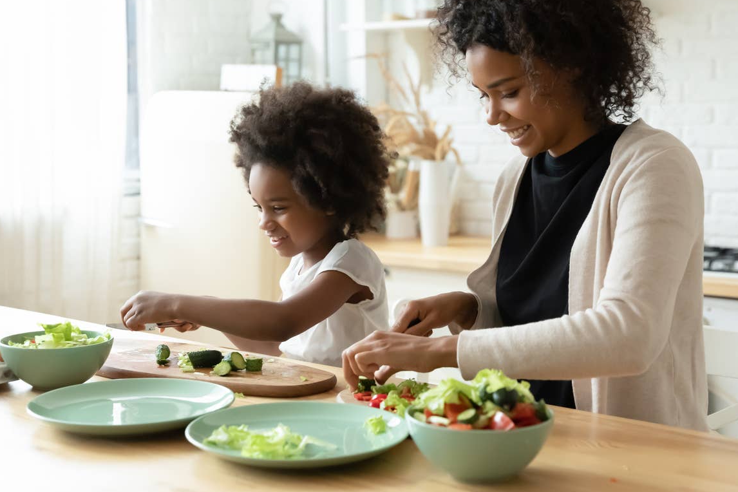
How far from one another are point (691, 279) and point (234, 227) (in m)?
2.06

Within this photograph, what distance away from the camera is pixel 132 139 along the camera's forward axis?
3825 millimetres

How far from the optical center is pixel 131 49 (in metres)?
3.73

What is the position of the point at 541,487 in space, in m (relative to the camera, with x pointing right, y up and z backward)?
(0.19, -0.26, -1.02)

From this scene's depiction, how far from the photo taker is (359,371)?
132cm

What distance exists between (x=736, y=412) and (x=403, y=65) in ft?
8.02

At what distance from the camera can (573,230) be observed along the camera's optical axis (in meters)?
1.65

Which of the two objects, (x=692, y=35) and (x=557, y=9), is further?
(x=692, y=35)

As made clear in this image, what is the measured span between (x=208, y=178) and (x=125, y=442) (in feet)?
7.36

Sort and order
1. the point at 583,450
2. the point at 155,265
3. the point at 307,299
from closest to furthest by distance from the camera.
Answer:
the point at 583,450
the point at 307,299
the point at 155,265

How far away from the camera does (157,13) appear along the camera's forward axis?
3.73 meters

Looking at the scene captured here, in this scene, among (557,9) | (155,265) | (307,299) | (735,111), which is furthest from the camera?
(155,265)

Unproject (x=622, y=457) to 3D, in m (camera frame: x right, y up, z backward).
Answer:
(0.30, -0.25, -1.12)

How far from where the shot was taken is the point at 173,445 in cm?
118

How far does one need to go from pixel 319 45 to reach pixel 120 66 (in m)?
0.85

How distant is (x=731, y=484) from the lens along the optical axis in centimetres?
103

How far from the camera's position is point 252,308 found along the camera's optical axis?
5.76 feet

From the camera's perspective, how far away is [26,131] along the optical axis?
3.25 metres

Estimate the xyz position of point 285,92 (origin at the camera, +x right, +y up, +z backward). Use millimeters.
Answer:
(-182, 335, -2050)

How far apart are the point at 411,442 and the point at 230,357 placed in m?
0.44

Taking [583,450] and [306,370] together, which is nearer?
[583,450]

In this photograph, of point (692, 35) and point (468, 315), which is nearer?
point (468, 315)

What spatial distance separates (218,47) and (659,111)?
6.03 ft
